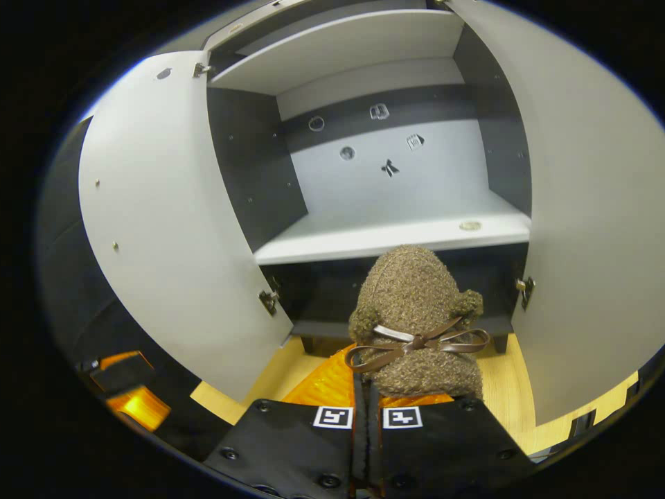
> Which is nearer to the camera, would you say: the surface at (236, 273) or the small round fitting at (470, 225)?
small round fitting at (470, 225)
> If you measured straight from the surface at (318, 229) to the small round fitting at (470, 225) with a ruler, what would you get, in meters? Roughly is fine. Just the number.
0.29
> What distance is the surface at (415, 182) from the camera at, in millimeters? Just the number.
484
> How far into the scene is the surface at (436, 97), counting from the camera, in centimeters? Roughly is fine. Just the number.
35
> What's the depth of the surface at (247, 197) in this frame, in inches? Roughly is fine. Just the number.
16
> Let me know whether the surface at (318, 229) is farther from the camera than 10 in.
yes
